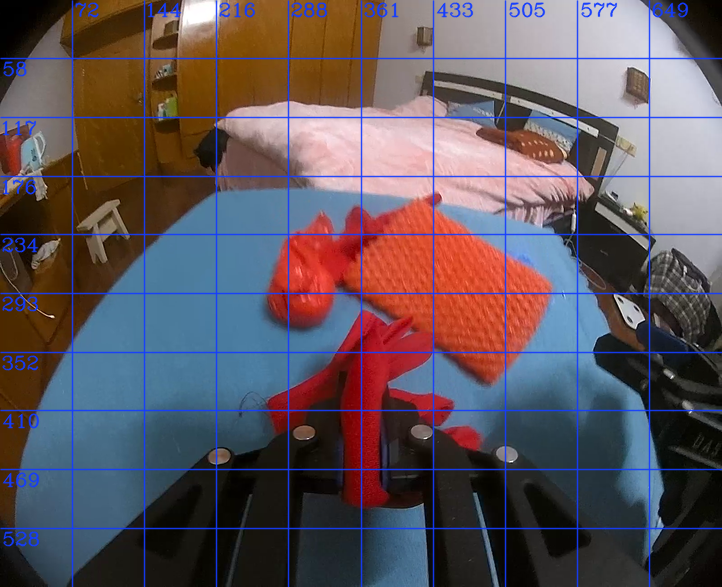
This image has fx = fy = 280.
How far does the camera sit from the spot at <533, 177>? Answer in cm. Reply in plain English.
The depth of the spot at <533, 177> is 80.7 centimetres.
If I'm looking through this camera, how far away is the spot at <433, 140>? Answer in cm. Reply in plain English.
The spot at <433, 140> sits 74.1 centimetres from the camera.
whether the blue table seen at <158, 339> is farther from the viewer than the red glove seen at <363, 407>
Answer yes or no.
Yes
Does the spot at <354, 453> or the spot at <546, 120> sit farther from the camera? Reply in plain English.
When the spot at <354, 453> and the spot at <546, 120> are compared by camera distance, the farther is the spot at <546, 120>.
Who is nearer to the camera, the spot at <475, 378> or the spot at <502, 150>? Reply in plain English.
Of the spot at <475, 378> and the spot at <502, 150>, the shallower in depth is the spot at <475, 378>.
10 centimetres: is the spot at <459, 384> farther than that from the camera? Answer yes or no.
Yes
